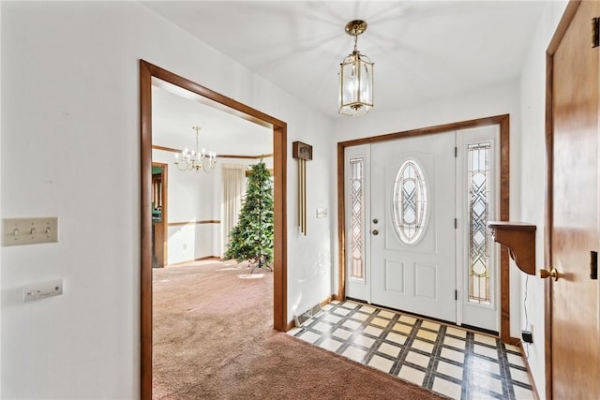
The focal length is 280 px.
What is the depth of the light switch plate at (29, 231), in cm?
118.9
